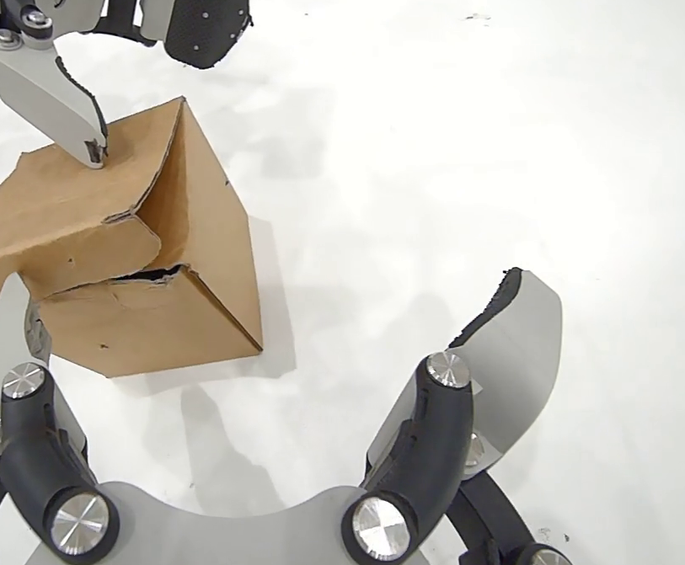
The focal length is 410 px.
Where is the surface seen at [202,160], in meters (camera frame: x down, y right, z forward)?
(-0.047, -0.053, 0.144)

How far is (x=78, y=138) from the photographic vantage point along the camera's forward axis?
11.7 cm

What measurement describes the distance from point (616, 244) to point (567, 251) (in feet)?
0.060

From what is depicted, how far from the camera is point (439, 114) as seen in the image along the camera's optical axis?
0.729ft

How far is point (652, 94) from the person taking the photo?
20.4 centimetres

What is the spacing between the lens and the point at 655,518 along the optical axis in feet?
0.464

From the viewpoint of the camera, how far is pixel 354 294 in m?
0.188

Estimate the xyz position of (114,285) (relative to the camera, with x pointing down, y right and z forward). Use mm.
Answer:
(1, -75, 122)

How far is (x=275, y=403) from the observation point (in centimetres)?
17.4

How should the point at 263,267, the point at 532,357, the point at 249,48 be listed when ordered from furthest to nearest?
the point at 249,48 → the point at 263,267 → the point at 532,357

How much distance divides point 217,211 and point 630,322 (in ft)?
0.527

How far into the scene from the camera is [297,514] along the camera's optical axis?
0.065m

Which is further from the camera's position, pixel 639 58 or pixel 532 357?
pixel 639 58

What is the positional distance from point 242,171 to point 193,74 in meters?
0.119

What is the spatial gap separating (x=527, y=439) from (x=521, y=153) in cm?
12.6

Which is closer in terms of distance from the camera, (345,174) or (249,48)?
(345,174)

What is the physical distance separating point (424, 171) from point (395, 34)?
11.5cm

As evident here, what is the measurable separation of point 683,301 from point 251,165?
8.07 inches

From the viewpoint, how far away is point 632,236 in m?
0.179

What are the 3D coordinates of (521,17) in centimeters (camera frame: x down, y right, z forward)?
(-15.6, 10.6, 24.1)

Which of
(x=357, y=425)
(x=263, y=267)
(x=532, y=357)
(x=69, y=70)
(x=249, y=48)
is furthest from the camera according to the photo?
(x=69, y=70)

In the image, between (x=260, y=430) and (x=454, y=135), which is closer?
(x=260, y=430)

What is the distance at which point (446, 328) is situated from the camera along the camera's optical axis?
17.6cm
